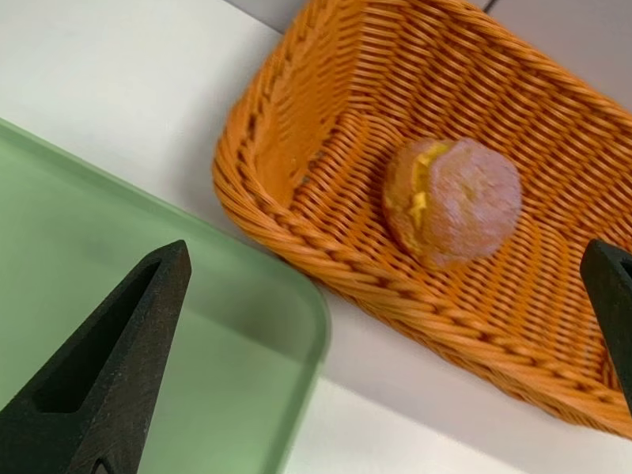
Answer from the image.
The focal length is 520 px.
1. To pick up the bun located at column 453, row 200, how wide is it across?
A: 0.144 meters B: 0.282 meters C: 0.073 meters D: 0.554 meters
C
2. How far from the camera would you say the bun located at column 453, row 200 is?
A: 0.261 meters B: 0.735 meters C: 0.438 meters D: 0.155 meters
A
